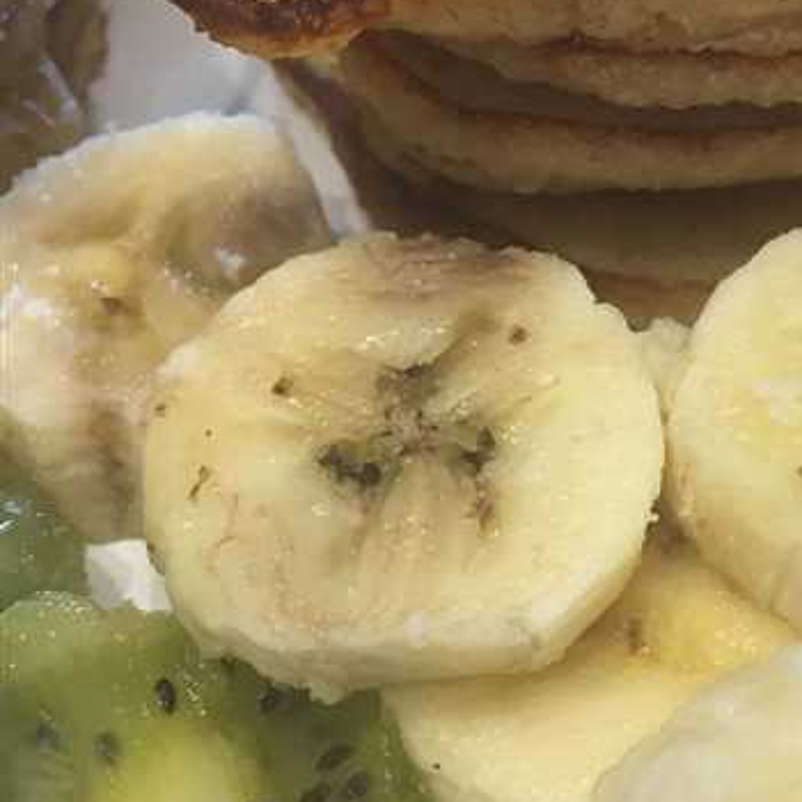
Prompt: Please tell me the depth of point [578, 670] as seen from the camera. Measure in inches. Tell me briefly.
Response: Estimated at 6.4 inches.

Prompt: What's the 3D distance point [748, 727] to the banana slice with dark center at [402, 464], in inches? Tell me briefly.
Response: ~1.3 inches

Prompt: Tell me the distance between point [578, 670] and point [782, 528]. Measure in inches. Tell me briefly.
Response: Close to 0.6 inches.

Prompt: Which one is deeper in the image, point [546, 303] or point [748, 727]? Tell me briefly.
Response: Point [546, 303] is farther.

